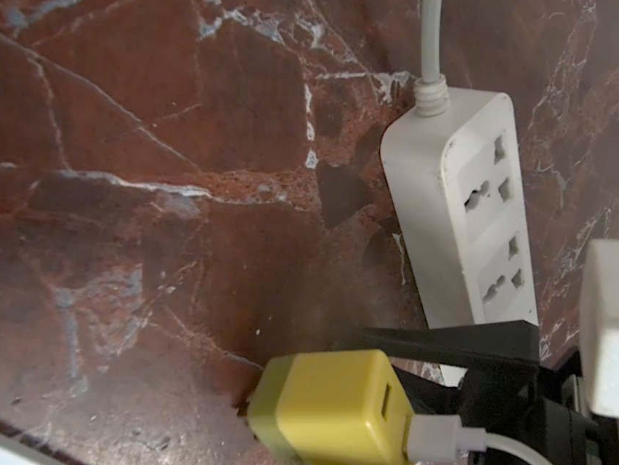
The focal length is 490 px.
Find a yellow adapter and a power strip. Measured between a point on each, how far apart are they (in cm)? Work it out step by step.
Yellow adapter: pixel (328, 407), depth ≈ 15.2 cm
Power strip: pixel (450, 155), depth ≈ 17.8 cm
Difference in the image plane ≈ 8.8 cm
Depth difference = 17.8 - 15.2 = 2.6 cm
Distance = √(difference in the image plane² + depth difference²) = √(8.8² + 2.6²) = 9.2 cm
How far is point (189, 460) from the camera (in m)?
0.173
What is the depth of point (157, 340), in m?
0.154
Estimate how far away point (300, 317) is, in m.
0.191
